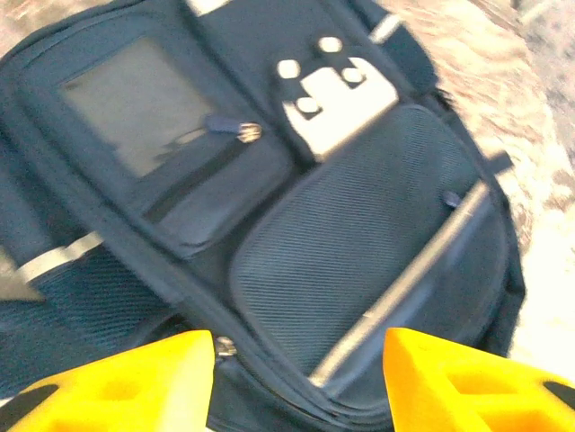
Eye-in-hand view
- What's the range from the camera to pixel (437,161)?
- about 30.6 cm
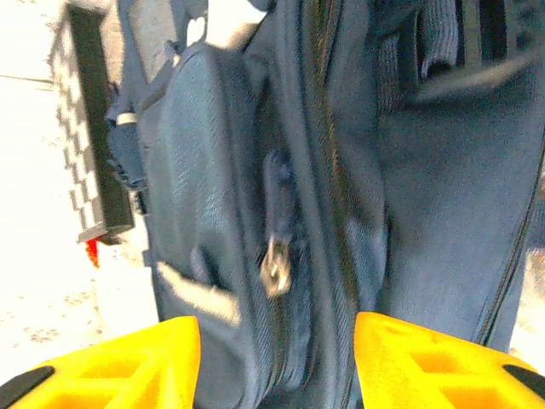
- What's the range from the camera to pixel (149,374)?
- about 6.2 cm
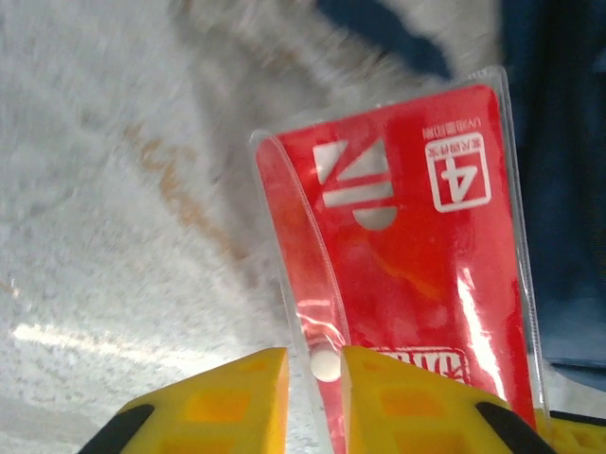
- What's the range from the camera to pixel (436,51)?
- about 20.0 cm
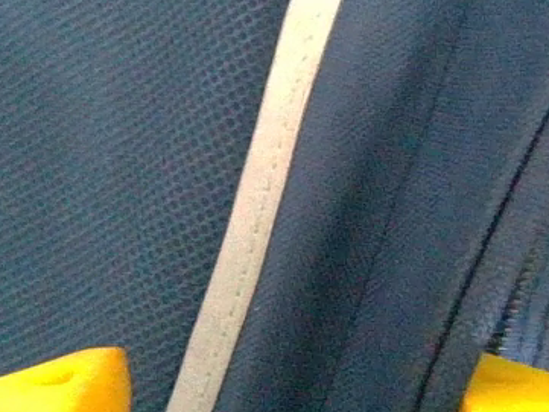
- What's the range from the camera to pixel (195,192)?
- about 11.2 cm
